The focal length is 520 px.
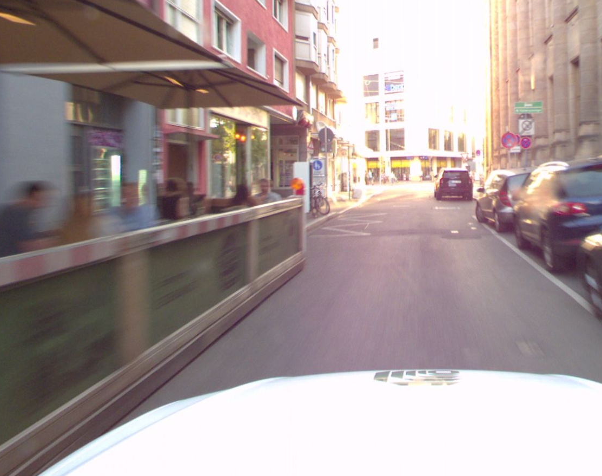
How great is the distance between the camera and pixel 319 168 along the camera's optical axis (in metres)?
20.1

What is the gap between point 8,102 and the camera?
27.7 ft

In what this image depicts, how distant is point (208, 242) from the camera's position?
5297 millimetres

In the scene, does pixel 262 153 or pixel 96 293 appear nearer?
pixel 96 293

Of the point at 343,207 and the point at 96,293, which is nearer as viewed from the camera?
the point at 96,293

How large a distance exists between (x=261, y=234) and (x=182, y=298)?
2126 millimetres

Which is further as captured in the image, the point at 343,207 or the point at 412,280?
the point at 343,207

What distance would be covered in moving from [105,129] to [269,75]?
10715mm

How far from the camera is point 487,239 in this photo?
37.1 ft

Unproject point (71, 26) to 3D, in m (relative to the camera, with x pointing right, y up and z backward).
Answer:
(-2.01, 1.89, -5.03)

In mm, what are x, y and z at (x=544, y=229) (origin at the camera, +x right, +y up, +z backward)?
(3756, 96, -7583)

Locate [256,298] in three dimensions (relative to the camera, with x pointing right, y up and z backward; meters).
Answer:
(-0.46, -0.67, -6.50)

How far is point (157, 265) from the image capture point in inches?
172

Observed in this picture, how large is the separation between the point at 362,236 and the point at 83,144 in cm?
619

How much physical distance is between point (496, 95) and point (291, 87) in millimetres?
17289

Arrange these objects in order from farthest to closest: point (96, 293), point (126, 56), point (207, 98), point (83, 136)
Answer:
1. point (83, 136)
2. point (207, 98)
3. point (126, 56)
4. point (96, 293)

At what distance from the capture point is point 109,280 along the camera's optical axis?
3.83 m

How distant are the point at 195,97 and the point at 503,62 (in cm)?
2761

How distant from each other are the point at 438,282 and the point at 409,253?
2.81 metres

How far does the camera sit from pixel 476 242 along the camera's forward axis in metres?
10.8

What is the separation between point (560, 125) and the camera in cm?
1837

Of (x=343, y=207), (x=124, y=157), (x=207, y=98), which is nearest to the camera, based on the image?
(x=207, y=98)

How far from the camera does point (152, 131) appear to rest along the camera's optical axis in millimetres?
12447
